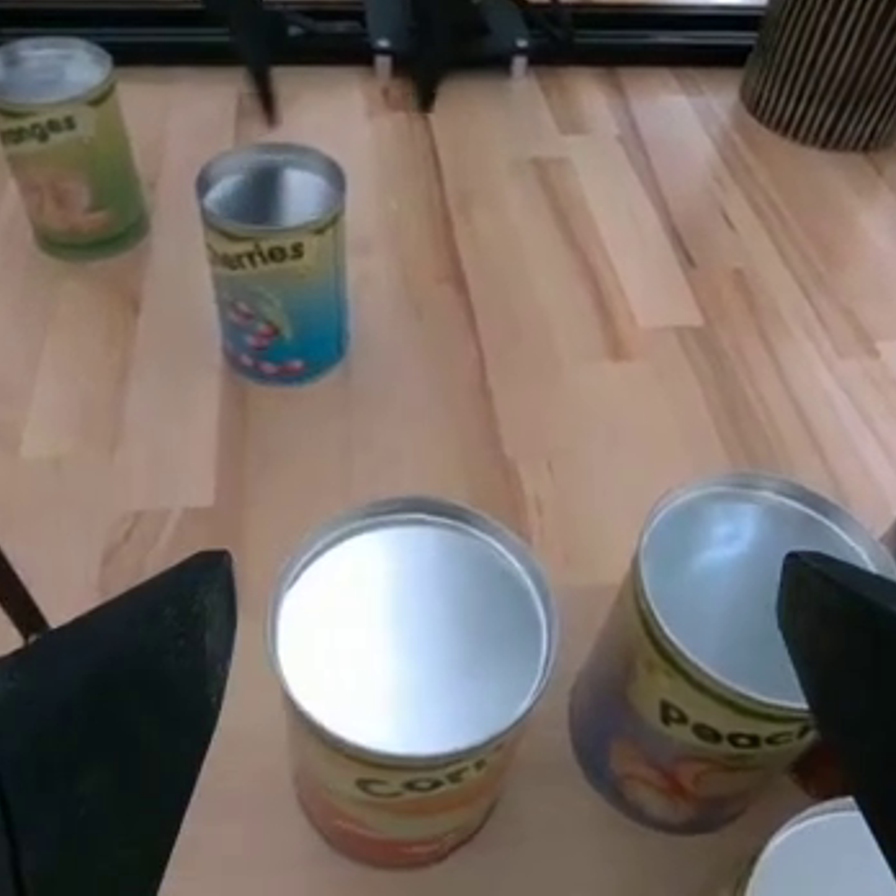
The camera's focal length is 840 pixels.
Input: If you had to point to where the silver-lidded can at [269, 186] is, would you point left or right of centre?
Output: Left.
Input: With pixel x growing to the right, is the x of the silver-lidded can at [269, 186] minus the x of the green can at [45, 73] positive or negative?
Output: Positive.
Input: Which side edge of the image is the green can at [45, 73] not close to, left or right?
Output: Right.
